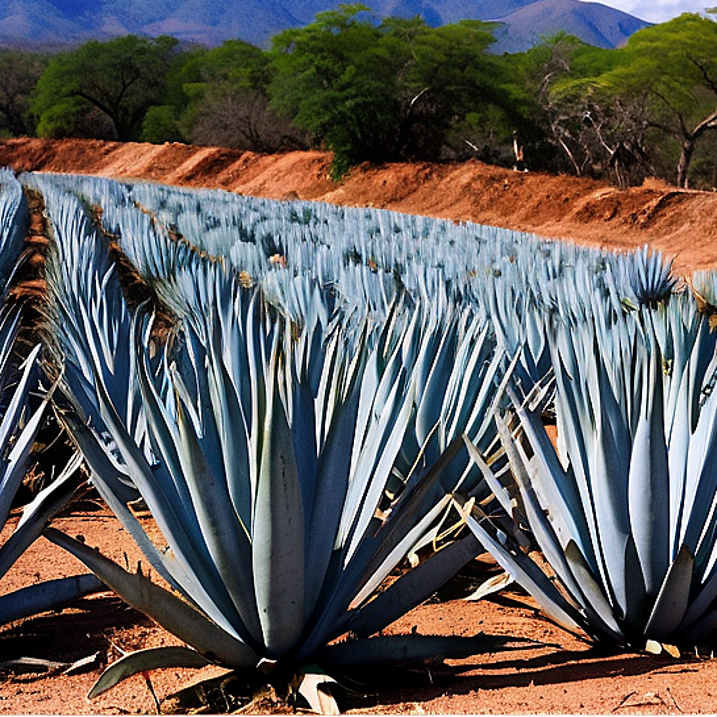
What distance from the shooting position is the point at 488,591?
115 inches

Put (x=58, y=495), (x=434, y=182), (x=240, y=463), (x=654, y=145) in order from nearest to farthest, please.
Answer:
(x=240, y=463), (x=58, y=495), (x=434, y=182), (x=654, y=145)

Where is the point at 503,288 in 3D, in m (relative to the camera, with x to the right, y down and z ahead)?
(0.88, -0.42, 6.75)

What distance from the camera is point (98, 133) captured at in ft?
197

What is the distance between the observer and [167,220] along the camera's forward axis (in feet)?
57.6

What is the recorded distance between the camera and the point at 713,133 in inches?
1457

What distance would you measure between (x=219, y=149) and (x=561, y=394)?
43.5 m

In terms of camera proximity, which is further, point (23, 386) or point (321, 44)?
point (321, 44)

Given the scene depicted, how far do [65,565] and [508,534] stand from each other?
1.55 m

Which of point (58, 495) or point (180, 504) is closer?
point (180, 504)

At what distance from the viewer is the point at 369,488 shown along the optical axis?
8.50 feet

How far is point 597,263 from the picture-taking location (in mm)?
9411

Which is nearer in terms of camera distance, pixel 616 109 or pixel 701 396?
pixel 701 396

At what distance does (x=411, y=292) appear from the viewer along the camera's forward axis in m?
7.49

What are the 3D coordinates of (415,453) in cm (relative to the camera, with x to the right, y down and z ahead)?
(20, 33, 384)

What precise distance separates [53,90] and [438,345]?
58.9 meters

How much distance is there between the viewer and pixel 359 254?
1130cm

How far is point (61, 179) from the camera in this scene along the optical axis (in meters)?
33.9

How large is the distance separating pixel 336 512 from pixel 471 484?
128cm

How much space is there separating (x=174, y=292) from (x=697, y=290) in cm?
413

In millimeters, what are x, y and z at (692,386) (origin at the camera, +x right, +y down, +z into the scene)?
(916, 76, 3035)

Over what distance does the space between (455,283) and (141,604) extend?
574 cm

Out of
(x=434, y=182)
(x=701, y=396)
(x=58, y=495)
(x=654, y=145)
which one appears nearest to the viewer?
(x=58, y=495)
